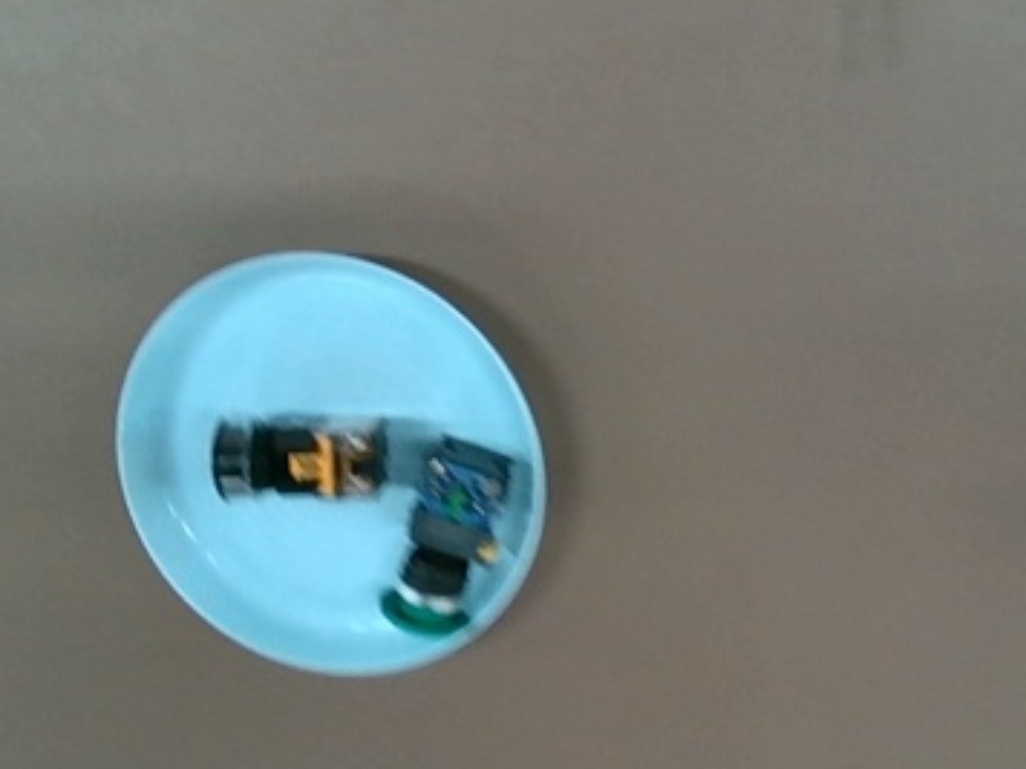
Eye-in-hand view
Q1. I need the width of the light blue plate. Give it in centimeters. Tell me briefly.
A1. The light blue plate has a width of 18.2 cm.

